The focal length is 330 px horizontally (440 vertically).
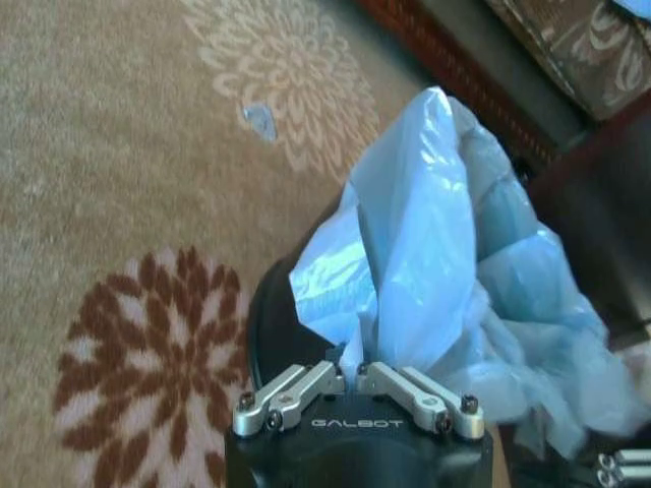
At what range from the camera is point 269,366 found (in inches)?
14.30

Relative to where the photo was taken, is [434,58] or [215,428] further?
[434,58]

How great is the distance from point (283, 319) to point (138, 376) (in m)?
0.144

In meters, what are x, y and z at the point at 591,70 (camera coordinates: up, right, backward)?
(0.337, 0.666, -0.840)

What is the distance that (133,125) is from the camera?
0.406 meters

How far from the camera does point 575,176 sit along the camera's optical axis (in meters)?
0.624

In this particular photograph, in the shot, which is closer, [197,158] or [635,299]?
[197,158]

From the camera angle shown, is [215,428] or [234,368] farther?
[234,368]

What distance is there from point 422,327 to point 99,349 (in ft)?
0.959

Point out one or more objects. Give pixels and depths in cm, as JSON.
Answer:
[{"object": "bag", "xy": [427, 255], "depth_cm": 20.3}]

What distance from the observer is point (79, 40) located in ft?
1.328

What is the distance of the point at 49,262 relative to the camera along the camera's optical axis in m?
0.307

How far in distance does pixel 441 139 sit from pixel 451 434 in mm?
156

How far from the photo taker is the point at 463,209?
0.206 meters

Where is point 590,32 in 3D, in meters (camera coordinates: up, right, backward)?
(0.378, 0.610, -0.772)

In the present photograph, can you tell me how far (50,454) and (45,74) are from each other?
0.302 metres

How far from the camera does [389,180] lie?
0.799ft

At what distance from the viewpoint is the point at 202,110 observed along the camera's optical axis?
0.479 meters
